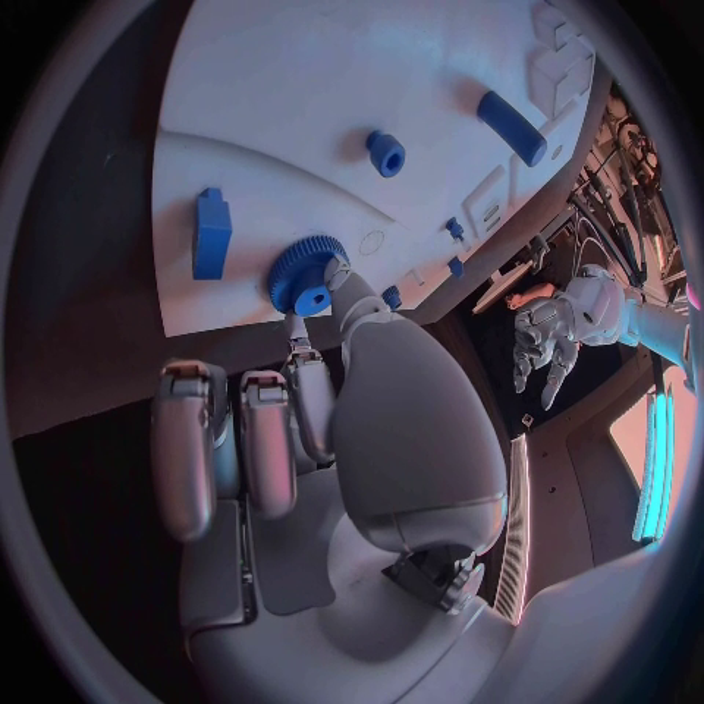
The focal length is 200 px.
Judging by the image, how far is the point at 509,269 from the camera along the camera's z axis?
3.973ft

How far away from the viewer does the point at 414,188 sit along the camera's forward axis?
0.102 m

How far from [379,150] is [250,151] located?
50 millimetres

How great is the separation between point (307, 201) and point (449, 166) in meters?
0.097

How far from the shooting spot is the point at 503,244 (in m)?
0.331

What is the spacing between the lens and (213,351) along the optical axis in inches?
6.21

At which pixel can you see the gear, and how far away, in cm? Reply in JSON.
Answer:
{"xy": [304, 275], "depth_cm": 11.7}

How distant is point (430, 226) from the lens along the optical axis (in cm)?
16.4

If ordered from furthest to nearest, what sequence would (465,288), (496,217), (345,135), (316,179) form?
(465,288), (496,217), (316,179), (345,135)

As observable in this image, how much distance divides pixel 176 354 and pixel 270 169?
138 millimetres

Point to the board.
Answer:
(264, 90)

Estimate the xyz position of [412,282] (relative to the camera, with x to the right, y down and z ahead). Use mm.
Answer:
(93, -78, 261)

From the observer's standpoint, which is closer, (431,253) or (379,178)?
(379,178)

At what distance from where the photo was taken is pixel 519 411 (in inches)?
71.78

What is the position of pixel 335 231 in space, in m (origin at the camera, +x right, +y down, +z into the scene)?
(-0.007, -0.062, 0.118)

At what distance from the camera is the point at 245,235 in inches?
3.43

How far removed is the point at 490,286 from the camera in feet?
4.455

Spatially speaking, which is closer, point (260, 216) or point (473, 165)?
point (260, 216)

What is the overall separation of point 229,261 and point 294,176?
0.166 ft
